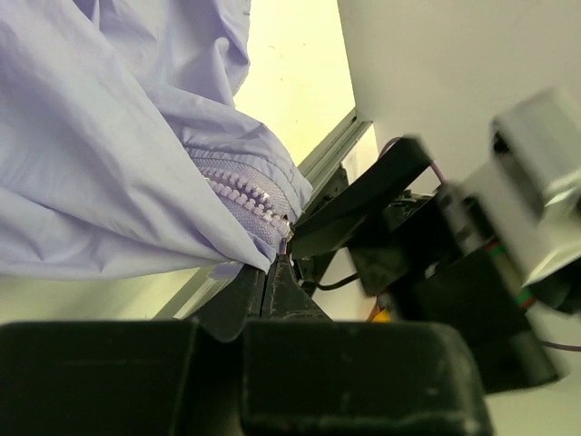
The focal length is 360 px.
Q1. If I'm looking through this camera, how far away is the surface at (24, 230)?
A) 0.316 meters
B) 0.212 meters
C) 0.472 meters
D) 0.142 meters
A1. D)

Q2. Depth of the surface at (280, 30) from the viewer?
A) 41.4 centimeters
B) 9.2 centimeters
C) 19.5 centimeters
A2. A)

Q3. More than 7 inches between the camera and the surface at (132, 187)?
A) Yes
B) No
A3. B)

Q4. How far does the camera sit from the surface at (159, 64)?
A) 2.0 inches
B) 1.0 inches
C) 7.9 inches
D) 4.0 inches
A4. C)

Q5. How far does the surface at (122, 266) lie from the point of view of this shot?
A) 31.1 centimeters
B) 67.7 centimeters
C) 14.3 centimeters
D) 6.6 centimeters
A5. C)

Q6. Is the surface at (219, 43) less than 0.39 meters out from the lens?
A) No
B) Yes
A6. B)

